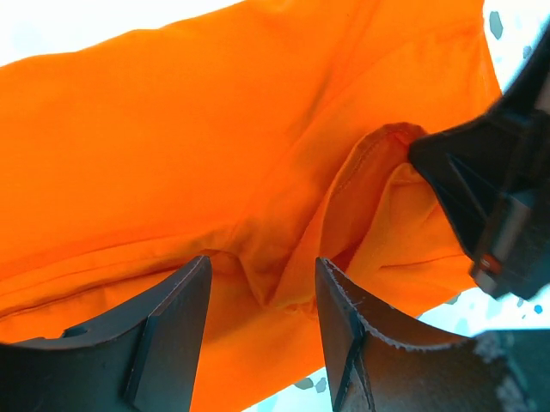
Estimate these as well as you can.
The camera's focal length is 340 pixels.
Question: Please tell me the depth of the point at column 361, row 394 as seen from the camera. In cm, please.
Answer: 7.0

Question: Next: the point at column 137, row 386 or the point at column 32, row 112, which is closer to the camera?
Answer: point at column 137, row 386

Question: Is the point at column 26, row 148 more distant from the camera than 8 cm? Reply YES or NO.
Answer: YES

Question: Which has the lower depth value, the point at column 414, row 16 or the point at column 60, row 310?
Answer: point at column 60, row 310

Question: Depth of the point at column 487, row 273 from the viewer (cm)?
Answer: 12.9

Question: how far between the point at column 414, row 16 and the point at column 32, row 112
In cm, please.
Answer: 21.1

